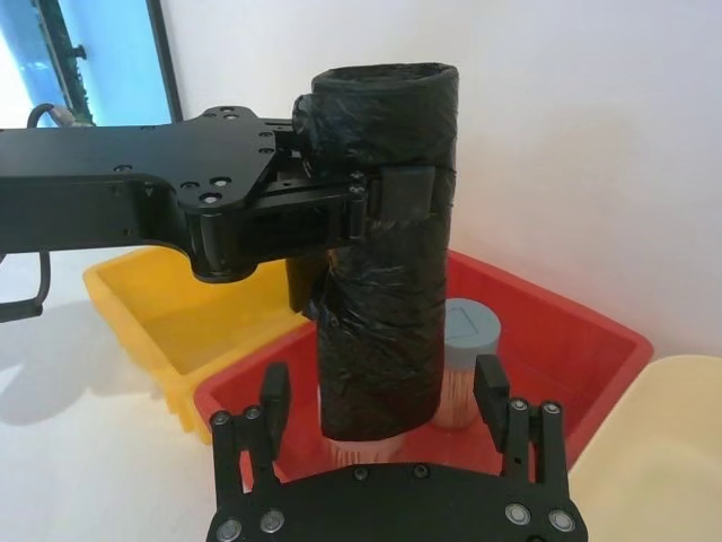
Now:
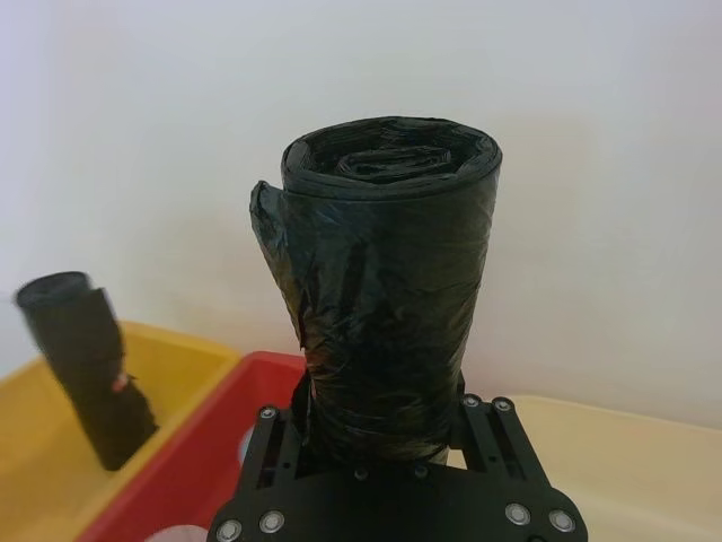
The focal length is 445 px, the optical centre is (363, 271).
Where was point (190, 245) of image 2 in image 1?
hidden
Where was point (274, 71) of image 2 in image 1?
out of view
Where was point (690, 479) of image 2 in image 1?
out of view
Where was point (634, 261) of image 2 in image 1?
out of view
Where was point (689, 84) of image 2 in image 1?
out of view
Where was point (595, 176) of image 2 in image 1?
out of view
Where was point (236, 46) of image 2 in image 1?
out of view
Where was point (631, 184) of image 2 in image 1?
out of view
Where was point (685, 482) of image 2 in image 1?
out of view
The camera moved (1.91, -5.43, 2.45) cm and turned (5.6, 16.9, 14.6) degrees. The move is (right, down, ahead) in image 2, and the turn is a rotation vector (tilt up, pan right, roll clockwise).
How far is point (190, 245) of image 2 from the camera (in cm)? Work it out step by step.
Same point in image 1: hidden, so can't triangulate
Depth ≈ 44.8 cm
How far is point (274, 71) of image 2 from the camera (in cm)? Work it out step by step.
Same point in image 1: out of view, so can't triangulate
Depth ≈ 31.9 cm
